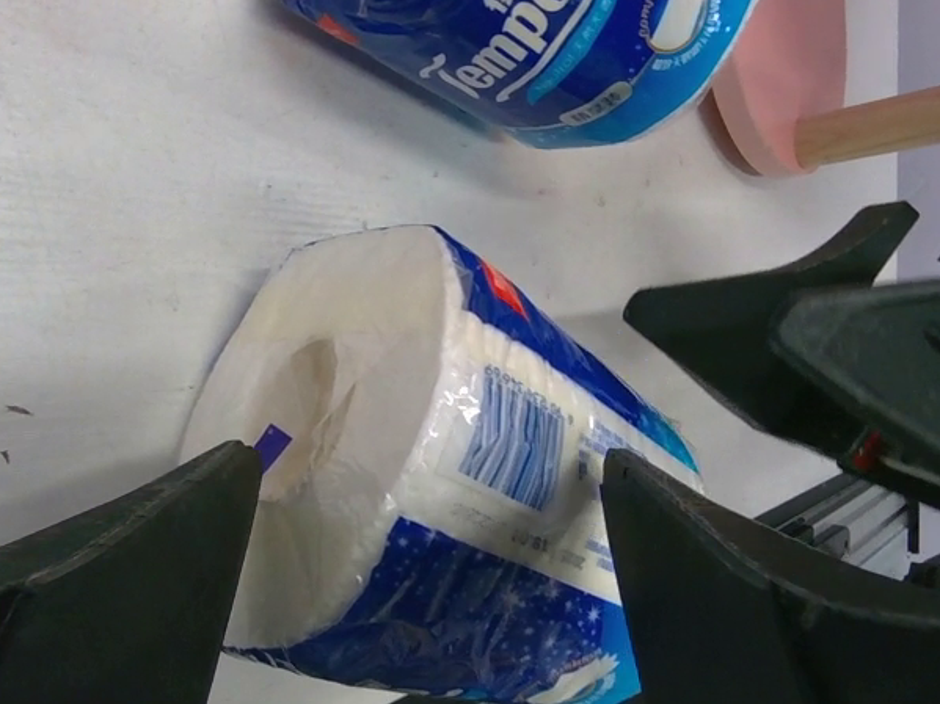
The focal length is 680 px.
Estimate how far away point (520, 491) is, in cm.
13.8
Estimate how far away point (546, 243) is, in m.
0.300
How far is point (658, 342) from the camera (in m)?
0.244
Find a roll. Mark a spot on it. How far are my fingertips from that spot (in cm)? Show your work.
Where the fingertips would meet: pixel (426, 460), depth ≈ 14.9 cm
Roll: pixel (432, 417), depth ≈ 12.4 cm
Ahead = object depth - fingertip depth = 12.4 - 14.9 = -2.5 cm
Right of the fingertips ≈ 0.2 cm
Down from the fingertips ≈ -1.1 cm
Total distance = sqrt(ahead^2 + right^2 + down^2) = sqrt((-2.5)^2 + 0.2^2 + (-1.1)^2) = 2.7 cm
